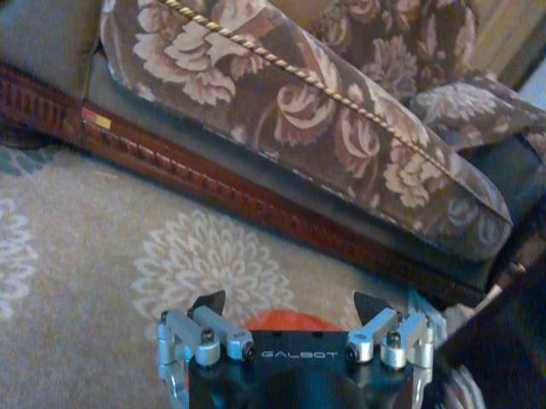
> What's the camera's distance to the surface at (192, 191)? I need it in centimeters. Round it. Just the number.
74
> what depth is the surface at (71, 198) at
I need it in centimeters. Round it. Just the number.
64
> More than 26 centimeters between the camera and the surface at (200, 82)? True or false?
true
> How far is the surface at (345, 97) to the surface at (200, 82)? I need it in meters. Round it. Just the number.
0.32
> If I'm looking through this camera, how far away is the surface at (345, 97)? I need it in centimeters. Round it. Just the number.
64
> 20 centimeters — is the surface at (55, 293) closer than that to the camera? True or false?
false
